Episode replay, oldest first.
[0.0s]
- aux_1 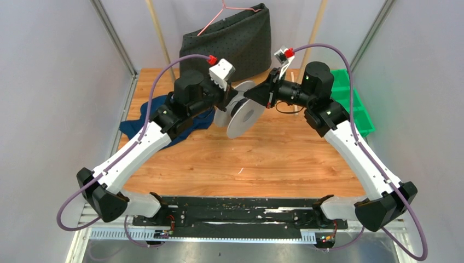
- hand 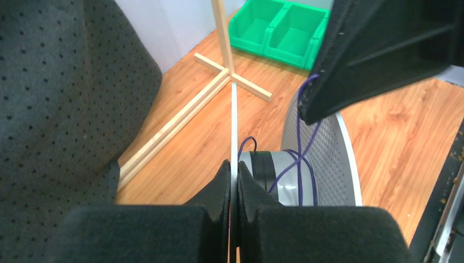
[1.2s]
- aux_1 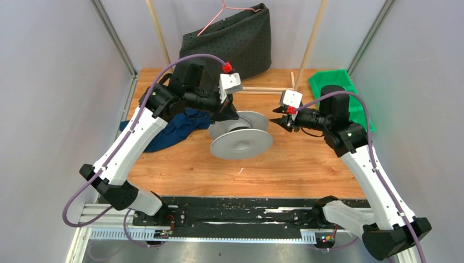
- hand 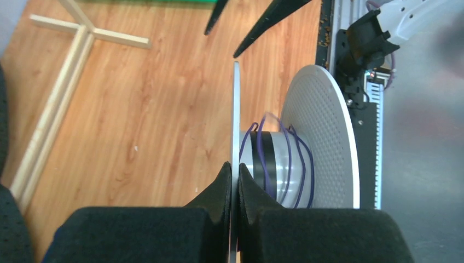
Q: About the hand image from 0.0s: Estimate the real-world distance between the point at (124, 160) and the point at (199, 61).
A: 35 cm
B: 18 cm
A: A
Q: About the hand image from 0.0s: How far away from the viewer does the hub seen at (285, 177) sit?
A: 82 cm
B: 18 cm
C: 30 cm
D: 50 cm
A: B
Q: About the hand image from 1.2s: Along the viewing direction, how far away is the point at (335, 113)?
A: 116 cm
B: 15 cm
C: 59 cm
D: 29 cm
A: B
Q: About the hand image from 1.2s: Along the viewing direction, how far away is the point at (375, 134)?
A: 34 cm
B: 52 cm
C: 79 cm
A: B
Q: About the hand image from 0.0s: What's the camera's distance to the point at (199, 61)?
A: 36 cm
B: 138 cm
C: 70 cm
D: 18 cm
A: C
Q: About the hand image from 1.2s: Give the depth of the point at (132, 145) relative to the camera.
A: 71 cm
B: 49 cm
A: B
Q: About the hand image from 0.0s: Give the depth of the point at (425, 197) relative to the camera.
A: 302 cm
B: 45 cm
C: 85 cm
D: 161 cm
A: B
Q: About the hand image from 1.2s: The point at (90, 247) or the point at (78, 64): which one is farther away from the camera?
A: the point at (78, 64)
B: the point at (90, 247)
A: A
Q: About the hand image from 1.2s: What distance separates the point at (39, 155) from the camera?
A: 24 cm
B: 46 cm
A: B
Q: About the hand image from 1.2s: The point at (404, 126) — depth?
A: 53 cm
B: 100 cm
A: A
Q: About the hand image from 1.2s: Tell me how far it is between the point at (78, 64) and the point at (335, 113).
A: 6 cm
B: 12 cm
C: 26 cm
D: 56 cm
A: D
